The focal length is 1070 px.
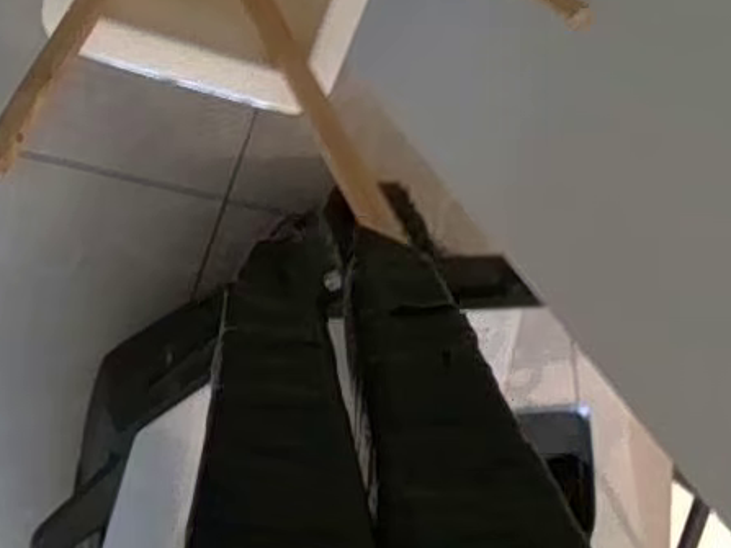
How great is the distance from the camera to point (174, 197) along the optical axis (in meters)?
0.866

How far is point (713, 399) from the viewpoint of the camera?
0.234m

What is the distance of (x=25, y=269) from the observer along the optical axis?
873 mm

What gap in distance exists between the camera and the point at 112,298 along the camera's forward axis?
916 millimetres

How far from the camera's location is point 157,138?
83.0 cm

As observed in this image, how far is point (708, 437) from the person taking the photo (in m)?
0.232
